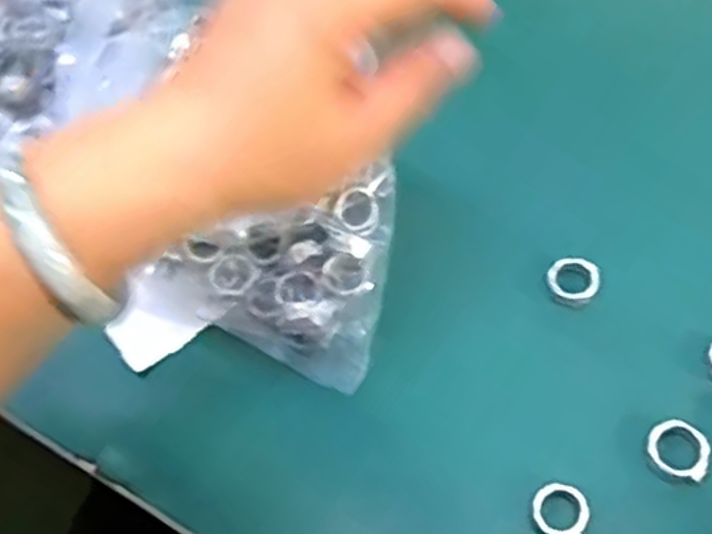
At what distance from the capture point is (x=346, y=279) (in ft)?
1.281

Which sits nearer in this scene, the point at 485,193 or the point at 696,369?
the point at 696,369

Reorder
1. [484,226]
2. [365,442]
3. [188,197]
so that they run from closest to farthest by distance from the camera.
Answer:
[188,197]
[365,442]
[484,226]

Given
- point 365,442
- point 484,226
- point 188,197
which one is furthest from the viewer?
point 484,226

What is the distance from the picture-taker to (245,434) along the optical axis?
37.1 centimetres

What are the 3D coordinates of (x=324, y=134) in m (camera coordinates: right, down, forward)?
(-0.010, -0.042, 0.278)

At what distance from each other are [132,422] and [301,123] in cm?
17.2

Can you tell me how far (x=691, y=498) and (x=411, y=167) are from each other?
189 millimetres

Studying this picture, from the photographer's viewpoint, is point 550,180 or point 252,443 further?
point 550,180

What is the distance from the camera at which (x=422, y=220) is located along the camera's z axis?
15.83 inches

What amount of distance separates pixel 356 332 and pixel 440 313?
0.038 m

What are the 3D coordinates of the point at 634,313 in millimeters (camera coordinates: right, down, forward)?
(121, 20, 374)

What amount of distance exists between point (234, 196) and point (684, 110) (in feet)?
0.842

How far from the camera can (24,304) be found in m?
0.301

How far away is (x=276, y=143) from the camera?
0.888 ft

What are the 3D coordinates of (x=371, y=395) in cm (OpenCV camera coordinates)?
(0.7, 5.4, 36.7)

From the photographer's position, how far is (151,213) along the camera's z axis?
267 mm

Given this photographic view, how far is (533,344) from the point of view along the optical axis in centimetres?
37.3

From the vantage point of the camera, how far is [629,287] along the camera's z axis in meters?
0.381

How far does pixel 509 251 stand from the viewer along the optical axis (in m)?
0.394

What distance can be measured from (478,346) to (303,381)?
3.01 inches

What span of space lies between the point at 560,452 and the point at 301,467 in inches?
4.13

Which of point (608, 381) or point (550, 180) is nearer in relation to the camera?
point (608, 381)
